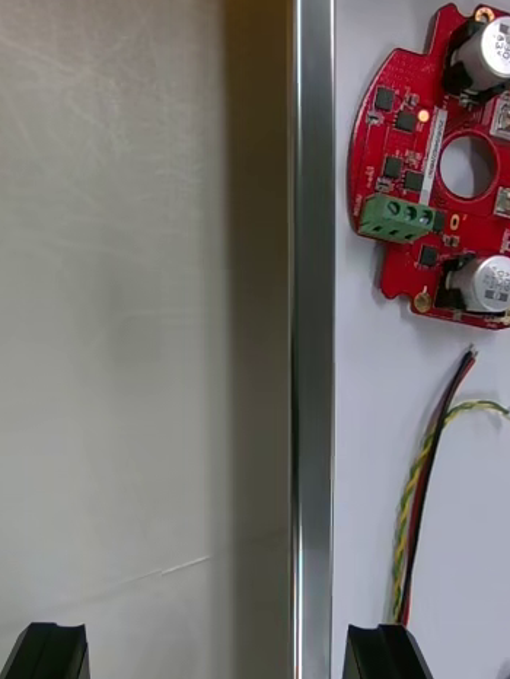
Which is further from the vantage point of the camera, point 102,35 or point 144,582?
point 144,582

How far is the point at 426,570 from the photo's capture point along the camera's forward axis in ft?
0.650

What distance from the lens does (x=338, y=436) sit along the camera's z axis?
0.177 meters

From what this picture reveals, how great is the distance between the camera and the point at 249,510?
16.7 centimetres

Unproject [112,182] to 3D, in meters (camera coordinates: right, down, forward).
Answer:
(-0.035, -0.038, 0.141)

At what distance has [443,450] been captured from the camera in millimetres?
195

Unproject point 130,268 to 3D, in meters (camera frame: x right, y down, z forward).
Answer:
(-0.032, -0.018, 0.145)

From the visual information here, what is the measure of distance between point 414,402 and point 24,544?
0.124 m

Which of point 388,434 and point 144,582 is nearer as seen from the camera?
point 144,582

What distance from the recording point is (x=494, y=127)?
0.605ft

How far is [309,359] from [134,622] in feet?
0.291

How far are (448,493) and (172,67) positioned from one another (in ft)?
0.518

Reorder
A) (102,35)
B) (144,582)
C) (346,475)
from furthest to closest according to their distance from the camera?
(346,475), (144,582), (102,35)

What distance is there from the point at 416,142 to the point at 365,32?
0.033 m

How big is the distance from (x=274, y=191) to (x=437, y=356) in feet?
0.253

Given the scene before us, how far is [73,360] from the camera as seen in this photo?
142 mm

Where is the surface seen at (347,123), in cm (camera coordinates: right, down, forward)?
(2.6, -6.1, 16.6)

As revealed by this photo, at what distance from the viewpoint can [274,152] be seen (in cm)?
15.8

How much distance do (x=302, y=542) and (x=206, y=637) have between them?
0.157ft

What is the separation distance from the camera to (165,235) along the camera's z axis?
14.8 cm

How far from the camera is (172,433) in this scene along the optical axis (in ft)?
0.508

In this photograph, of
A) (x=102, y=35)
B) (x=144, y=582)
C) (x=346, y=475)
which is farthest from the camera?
(x=346, y=475)

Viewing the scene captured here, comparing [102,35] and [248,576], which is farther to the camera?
[248,576]
